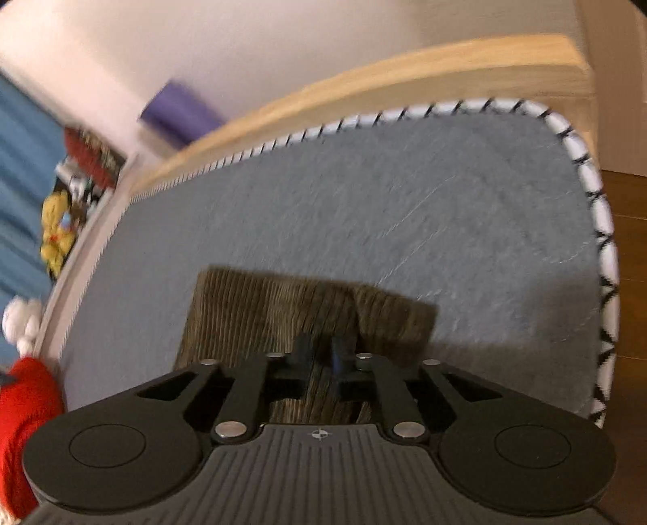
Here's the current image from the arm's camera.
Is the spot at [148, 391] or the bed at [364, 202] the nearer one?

the spot at [148, 391]

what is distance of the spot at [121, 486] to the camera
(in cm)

3 centimeters

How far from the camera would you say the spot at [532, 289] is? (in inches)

5 inches

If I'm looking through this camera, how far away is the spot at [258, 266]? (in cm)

29 centimeters

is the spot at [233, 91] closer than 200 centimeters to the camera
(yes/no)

yes

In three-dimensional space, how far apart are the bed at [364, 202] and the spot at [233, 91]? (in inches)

36 inches

